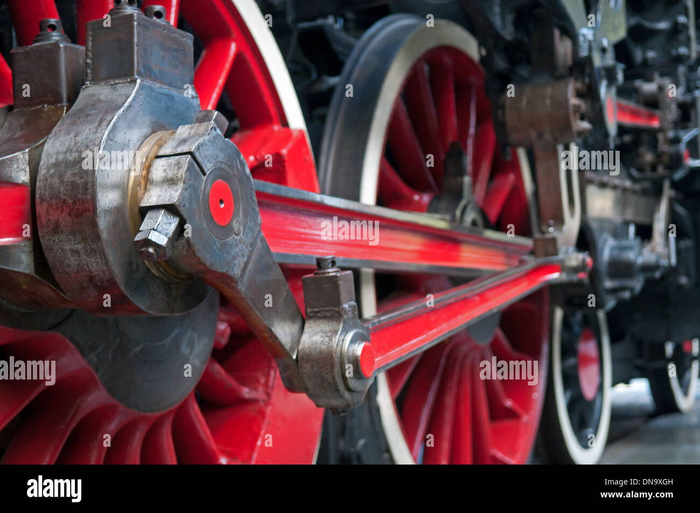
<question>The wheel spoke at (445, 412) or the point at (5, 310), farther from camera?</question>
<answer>wheel spoke at (445, 412)</answer>
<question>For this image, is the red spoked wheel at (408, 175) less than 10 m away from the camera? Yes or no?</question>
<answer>yes</answer>
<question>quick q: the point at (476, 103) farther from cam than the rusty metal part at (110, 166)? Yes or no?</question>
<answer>yes</answer>
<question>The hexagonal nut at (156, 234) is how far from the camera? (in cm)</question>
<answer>239.5</answer>
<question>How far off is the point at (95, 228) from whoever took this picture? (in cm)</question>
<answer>240.9</answer>
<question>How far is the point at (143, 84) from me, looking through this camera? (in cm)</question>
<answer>251.6</answer>
